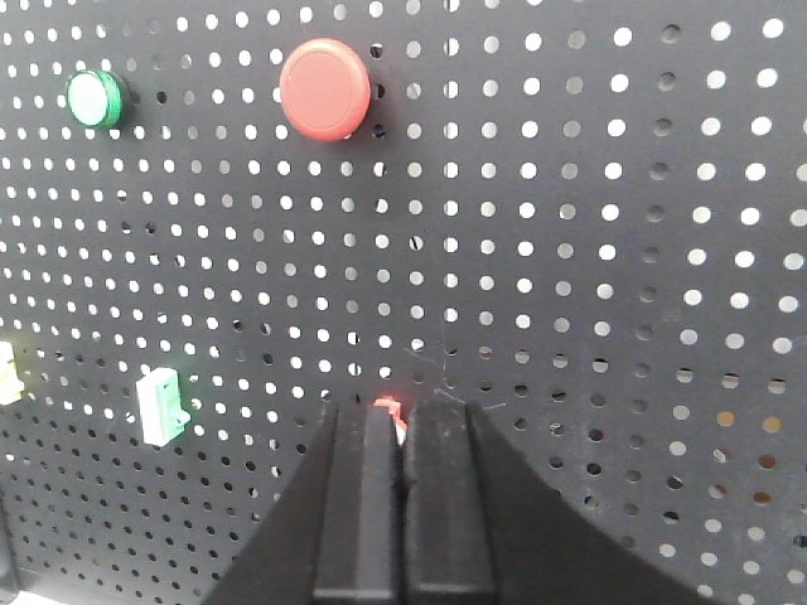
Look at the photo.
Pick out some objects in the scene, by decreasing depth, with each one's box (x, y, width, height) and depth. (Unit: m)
- green round knob: [67, 71, 62, 59], 0.295 m
- red round knob: [280, 38, 91, 103], 0.248 m
- black perforated panel: [0, 0, 807, 605], 0.248 m

